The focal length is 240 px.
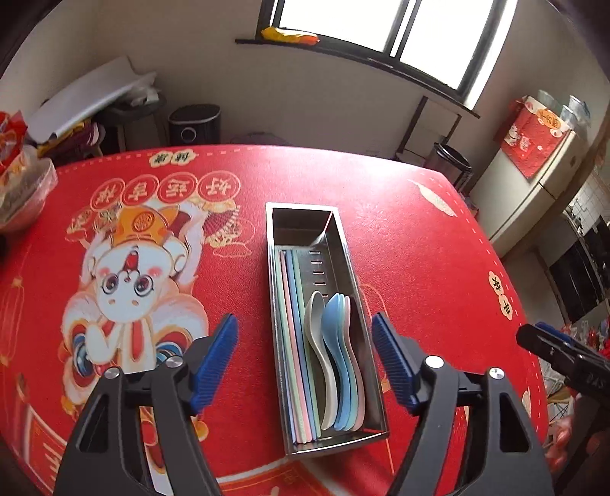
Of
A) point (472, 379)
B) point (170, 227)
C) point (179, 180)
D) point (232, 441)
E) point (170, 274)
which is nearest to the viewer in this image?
point (472, 379)

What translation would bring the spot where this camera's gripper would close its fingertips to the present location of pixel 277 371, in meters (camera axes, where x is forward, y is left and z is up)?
(0.051, 0.022, -0.065)

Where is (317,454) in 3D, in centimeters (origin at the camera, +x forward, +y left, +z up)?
(14.2, -1.2, -16.6)

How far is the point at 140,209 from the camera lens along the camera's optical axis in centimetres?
29.7

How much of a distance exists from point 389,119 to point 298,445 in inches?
56.20

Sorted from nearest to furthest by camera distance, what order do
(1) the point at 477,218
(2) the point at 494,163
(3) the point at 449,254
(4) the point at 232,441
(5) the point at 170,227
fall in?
(4) the point at 232,441
(5) the point at 170,227
(3) the point at 449,254
(2) the point at 494,163
(1) the point at 477,218

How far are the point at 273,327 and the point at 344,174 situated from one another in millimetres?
349

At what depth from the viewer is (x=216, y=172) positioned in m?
0.377

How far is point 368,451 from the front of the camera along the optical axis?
0.176 meters

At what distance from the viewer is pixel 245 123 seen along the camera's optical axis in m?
1.024

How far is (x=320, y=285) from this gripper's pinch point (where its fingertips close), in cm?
15.8

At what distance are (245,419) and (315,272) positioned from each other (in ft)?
0.637

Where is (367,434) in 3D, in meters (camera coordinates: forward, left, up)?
(0.165, -0.060, -0.168)

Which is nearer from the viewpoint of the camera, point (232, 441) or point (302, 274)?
point (232, 441)

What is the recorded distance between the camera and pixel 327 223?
0.329m

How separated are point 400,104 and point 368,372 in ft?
4.456

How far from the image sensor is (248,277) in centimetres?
27.4

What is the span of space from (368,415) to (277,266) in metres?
0.201

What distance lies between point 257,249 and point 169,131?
874 mm

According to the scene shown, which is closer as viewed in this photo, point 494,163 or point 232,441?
point 232,441

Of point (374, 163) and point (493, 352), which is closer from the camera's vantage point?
point (493, 352)

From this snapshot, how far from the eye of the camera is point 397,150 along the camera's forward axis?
1.303 metres

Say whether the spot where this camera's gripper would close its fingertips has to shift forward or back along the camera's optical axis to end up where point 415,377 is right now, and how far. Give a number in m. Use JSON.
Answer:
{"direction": "back", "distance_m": 0.057}

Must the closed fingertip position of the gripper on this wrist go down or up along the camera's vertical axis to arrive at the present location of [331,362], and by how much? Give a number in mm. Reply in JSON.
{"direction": "down", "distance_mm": 74}

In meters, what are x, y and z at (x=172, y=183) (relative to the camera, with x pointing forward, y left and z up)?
(0.341, 0.221, 0.119)

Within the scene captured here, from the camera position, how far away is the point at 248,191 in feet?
1.189

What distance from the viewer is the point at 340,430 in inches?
7.31
